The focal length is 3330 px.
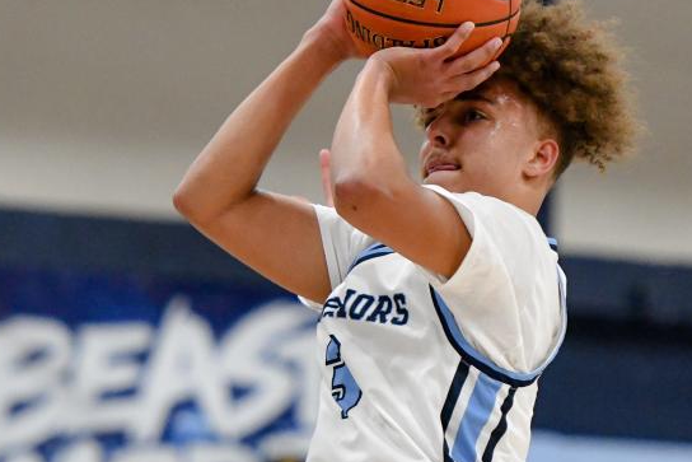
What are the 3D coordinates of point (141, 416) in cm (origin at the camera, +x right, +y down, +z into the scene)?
(-110, 100, 1796)

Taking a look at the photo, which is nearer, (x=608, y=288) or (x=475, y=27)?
(x=475, y=27)

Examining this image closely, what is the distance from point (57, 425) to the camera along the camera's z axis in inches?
697

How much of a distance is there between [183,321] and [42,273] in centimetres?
85

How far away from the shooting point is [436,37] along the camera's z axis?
672cm

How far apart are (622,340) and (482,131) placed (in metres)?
13.8

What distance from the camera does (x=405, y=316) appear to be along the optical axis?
639cm

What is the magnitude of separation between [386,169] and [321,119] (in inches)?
534

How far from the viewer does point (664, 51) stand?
21.2 meters

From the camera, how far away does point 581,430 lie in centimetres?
2006

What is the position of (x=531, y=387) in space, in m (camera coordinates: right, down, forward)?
(0.37, 0.31, 6.60)

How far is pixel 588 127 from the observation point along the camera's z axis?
716 centimetres

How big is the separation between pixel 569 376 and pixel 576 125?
13.1 metres

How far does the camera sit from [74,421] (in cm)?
1777

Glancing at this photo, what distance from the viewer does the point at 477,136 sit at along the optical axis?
22.6 feet

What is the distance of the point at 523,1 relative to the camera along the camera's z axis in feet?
24.4

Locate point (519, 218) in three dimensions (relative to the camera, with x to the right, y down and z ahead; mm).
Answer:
(344, -25, 6593)

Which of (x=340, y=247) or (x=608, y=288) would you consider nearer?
(x=340, y=247)

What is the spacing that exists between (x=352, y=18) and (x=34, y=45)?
12.2 meters

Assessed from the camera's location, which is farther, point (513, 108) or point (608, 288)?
point (608, 288)

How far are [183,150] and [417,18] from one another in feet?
41.4
